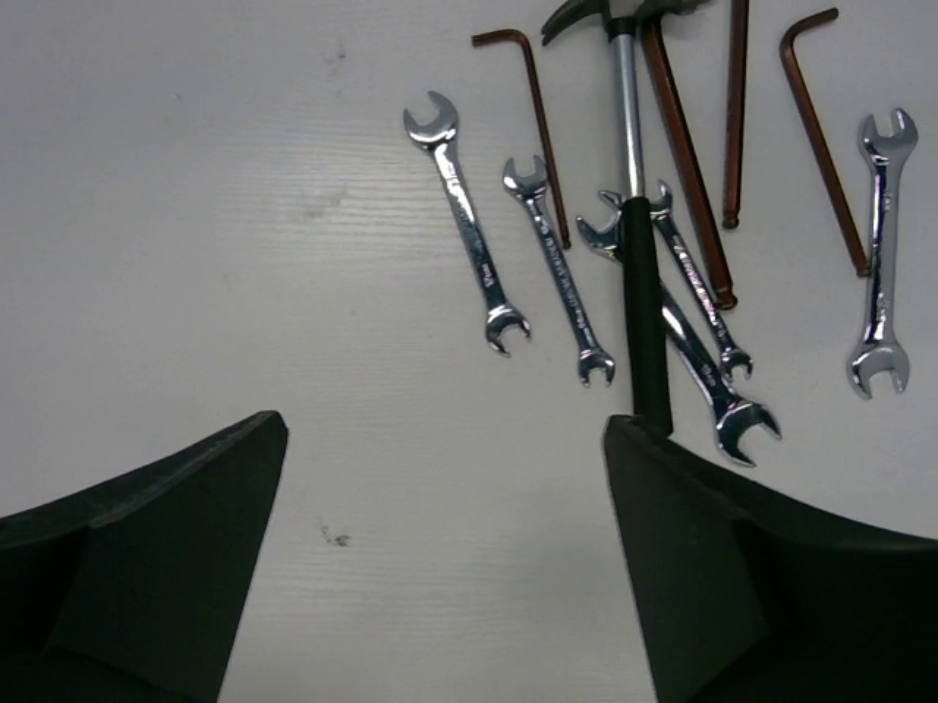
Input: What's the distance between the gripper's fingertips and the wrench at pixel 529,189? Spell it out.
Output: twenty centimetres
Input: how far away is the hammer at pixel 652,369 from the camera in this shot
Spell it out.
Output: thirty centimetres
Input: How far must the arm move sideways so the gripper is aligned with the hammer at pixel 652,369? Spell it out.
Output: right ten centimetres
